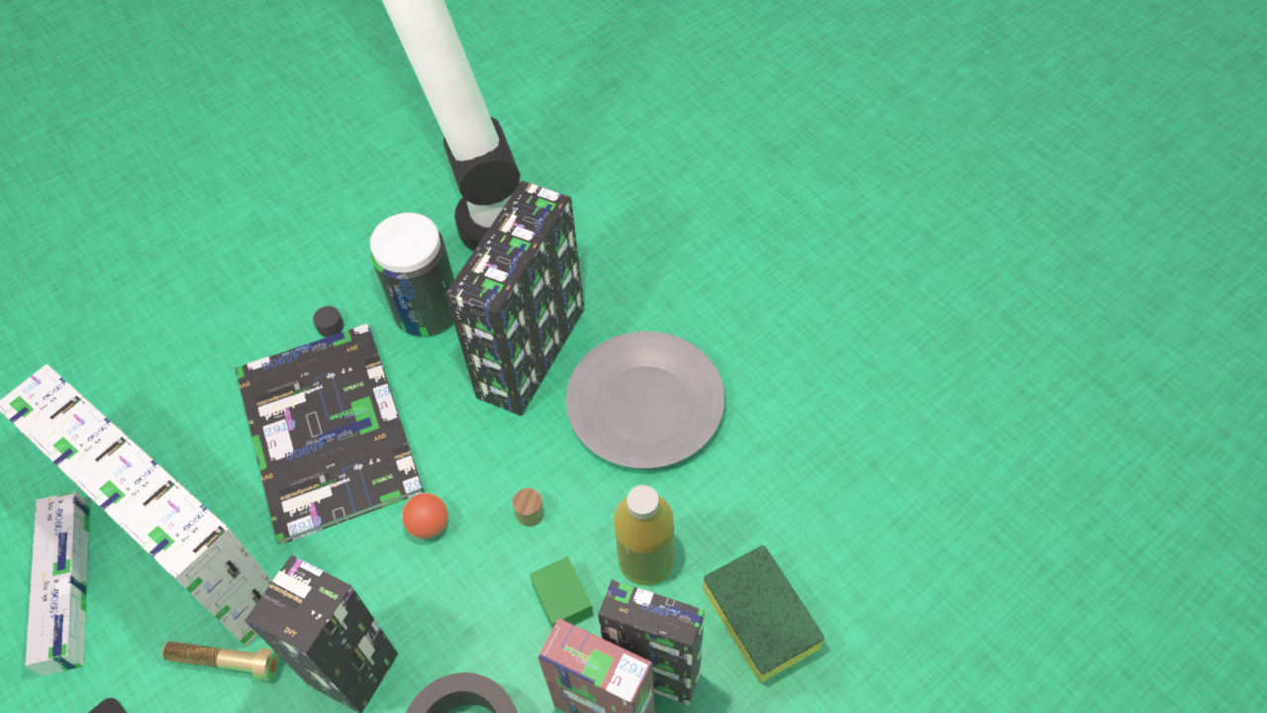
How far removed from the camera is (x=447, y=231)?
1423 millimetres

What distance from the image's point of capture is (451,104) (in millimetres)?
1194

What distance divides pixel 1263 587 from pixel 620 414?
703 millimetres

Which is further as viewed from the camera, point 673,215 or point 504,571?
point 673,215

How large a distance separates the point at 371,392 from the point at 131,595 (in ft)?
1.092

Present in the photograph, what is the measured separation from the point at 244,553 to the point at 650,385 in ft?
1.591

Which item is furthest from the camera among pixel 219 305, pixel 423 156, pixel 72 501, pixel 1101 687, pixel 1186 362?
pixel 423 156

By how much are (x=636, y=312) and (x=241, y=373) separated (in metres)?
0.479

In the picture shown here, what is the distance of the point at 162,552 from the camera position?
982 mm

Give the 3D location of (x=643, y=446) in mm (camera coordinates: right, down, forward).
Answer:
(12, 101, 1238)

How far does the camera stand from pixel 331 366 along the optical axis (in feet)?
4.267

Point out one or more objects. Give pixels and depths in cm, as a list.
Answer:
- bottle (644, 537): 106.1 cm

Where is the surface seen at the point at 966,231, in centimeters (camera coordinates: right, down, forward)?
(42.6, -16.0, 139.7)

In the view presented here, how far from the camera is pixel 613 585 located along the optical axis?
3.147 ft

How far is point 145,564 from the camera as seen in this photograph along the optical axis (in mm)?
1185

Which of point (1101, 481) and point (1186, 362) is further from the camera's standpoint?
point (1186, 362)

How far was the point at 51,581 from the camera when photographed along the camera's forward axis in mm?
1138

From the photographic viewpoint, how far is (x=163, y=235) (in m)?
1.434
